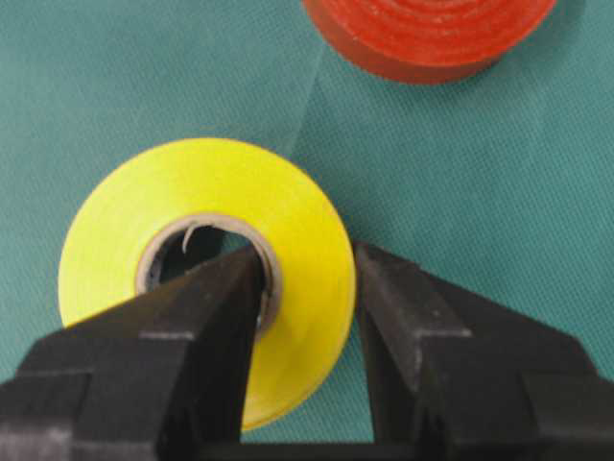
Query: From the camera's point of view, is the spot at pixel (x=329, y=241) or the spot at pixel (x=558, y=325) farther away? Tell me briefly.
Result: The more distant is the spot at pixel (x=558, y=325).
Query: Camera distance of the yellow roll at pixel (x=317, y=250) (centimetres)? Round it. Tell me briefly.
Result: Estimated at 15 cm.
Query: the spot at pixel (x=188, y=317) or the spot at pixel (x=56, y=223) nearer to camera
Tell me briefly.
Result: Closer: the spot at pixel (x=188, y=317)
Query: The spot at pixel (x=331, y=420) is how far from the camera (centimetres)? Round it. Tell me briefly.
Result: Maybe 18 cm.
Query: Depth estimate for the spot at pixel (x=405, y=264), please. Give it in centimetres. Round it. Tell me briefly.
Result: Looks like 13 cm.
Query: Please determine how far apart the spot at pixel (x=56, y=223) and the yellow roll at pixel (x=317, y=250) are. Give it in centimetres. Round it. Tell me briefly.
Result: I'd say 8 cm.
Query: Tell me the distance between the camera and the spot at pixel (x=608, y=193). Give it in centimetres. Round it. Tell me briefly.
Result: Roughly 18 cm.
